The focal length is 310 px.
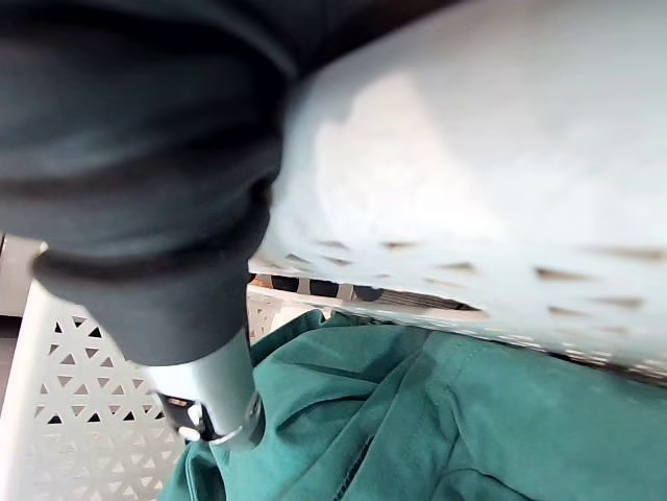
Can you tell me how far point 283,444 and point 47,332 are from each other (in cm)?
10.8

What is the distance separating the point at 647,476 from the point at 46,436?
234mm

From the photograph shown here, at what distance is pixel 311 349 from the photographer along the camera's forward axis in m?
0.16

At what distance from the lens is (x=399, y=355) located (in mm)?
152

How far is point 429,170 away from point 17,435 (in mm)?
187

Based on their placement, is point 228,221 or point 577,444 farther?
point 577,444

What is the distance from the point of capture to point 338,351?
0.16 metres

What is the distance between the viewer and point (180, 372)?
67mm

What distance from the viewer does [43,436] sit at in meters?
0.14

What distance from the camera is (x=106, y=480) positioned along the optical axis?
161 mm

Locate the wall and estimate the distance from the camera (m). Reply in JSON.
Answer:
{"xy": [469, 187], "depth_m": 0.044}

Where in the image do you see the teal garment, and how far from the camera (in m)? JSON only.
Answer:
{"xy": [417, 418], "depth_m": 0.129}

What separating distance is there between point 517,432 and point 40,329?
0.639ft

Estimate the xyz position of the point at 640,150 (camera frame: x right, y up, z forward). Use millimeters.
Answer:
(34, 12, 34)

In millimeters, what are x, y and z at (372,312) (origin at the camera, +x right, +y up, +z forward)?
(23, -24, 152)

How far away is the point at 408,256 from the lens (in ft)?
0.20

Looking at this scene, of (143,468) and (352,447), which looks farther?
(143,468)

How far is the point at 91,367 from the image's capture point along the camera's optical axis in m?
0.14

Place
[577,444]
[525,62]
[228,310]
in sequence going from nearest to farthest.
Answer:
[525,62]
[228,310]
[577,444]
